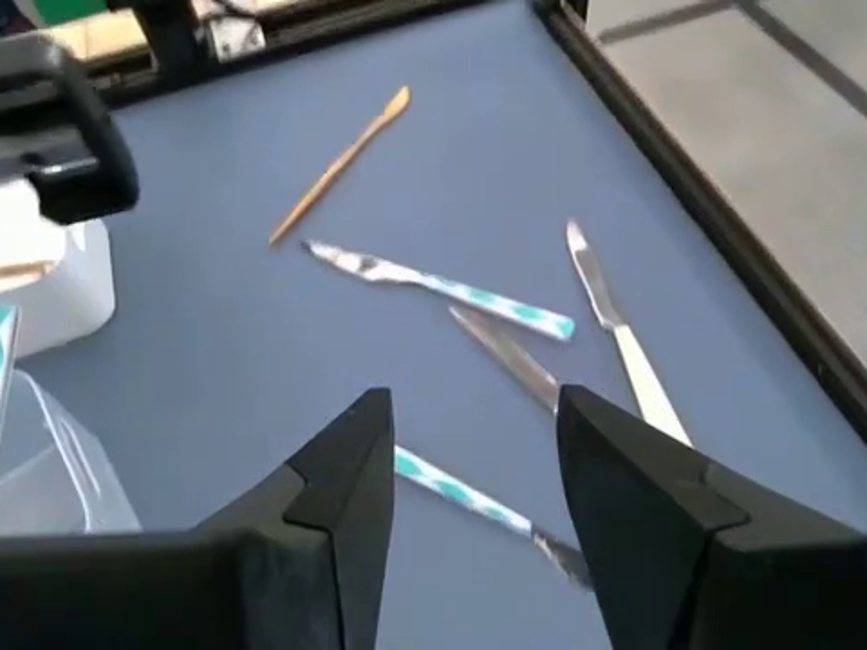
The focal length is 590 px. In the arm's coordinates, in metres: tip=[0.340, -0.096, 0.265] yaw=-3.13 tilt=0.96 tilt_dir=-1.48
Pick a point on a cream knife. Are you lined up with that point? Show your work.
Cream knife: at (645, 381)
Where the gripper would land if it went straight down: (479, 626)
Error right in the picture: about 0.120 m
Error up in the picture: about 0.144 m
Picture right, in the arm's axes = (cos(yaw), sin(yaw)) = (cos(-3.13), sin(-3.13)) = (-1.000, -0.012)
Picture up, in the arm's axes = (-sin(yaw), cos(yaw)) = (0.012, -1.000)
Move = error right * picture right + error up * picture up = 0.120 * (-1.000, -0.012) + 0.144 * (0.012, -1.000) = (-0.118, -0.145) m
Target = tip + move = (0.340, -0.096) + (-0.118, -0.145) = (0.222, -0.241) m
Length of the move = sqrt((-0.118)^2 + (-0.145)^2) = 0.187 m
Lined up (within 0.02 m)? 0.187 >= 0.02, so no
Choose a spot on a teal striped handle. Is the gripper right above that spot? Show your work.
Teal striped handle: at (441, 284)
Where the gripper would land if it went straight down: (479, 626)
Error right in the picture: about -0.014 m
Error up in the picture: about 0.234 m
Picture right, in the arm's axes = (cos(yaw), sin(yaw)) = (cos(-3.13), sin(-3.13)) = (-1.000, -0.012)
Picture up, in the arm's axes = (-sin(yaw), cos(yaw)) = (0.012, -1.000)
Move = error right * picture right + error up * picture up = -0.014 * (-1.000, -0.012) + 0.234 * (0.012, -1.000) = (0.017, -0.234) m
Target = tip + move = (0.340, -0.096) + (0.017, -0.234) = (0.357, -0.330) m
Length of the move = sqrt(0.017^2 + (-0.234)^2) = 0.235 m
Lined up (within 0.02 m)? 0.235 >= 0.02, so no
